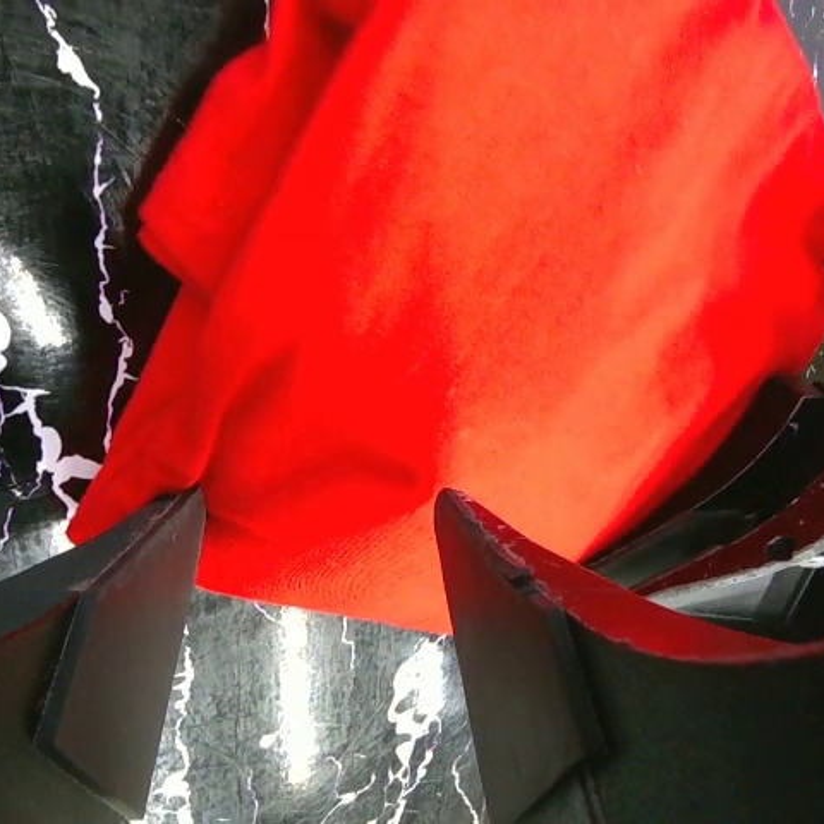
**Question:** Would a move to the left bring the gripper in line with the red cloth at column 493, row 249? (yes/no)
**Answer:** No

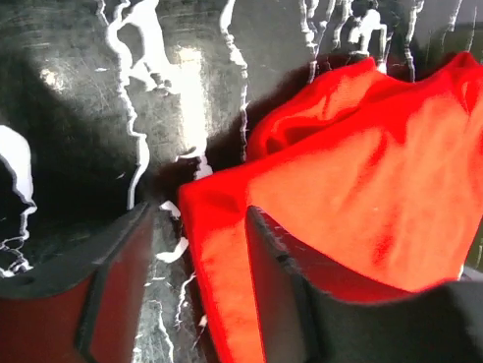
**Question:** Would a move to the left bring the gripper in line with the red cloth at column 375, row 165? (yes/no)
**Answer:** No

